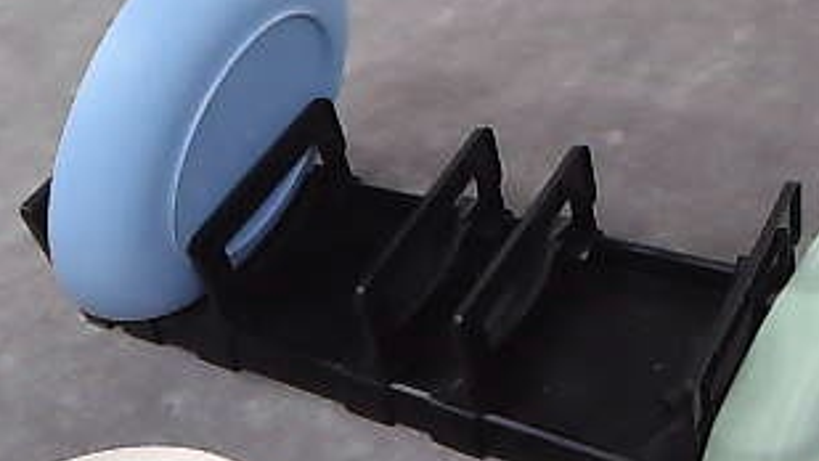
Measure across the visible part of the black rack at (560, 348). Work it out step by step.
Physical size ≈ 22.4 cm
Opposite edges: (243, 181), (740, 357)
Apparent size = sqrt((740 - 243)^2 + (357 - 181)^2) = 527 px
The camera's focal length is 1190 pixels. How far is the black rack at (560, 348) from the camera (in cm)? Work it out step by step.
Distance from the camera = focal length * physical size / apparent size = 1190 * 22.4 / 527 = 50.6 cm
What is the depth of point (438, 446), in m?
0.491
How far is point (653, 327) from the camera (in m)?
0.499
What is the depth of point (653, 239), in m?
0.545
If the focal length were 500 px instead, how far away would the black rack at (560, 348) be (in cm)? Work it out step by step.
Distance from the camera = focal length * physical size / apparent size = 500 * 22.4 / 527 = 21.3 cm
